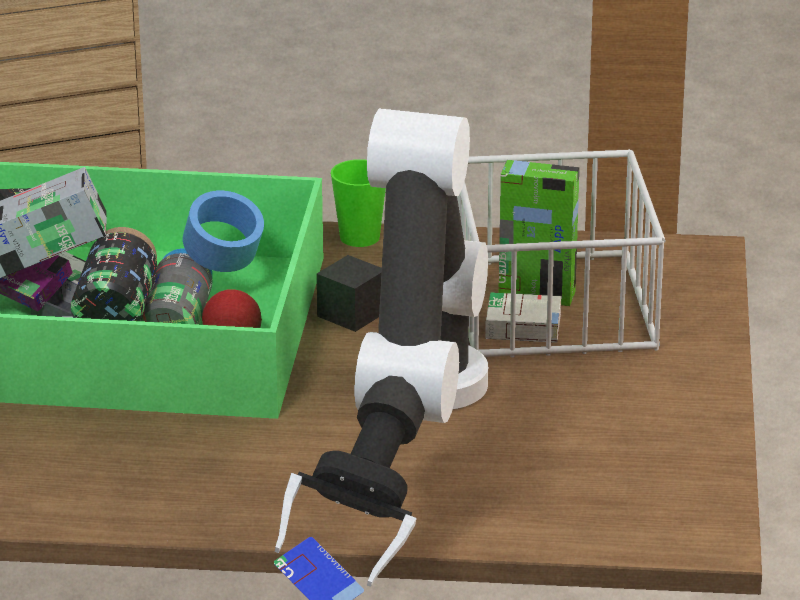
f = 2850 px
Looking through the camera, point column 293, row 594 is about 4.45 meters away.
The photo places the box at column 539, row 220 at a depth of 3.61 meters.
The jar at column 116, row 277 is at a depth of 3.46 meters.
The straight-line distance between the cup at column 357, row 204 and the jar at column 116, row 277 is 0.43 meters.
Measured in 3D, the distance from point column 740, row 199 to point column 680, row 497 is 2.39 meters.
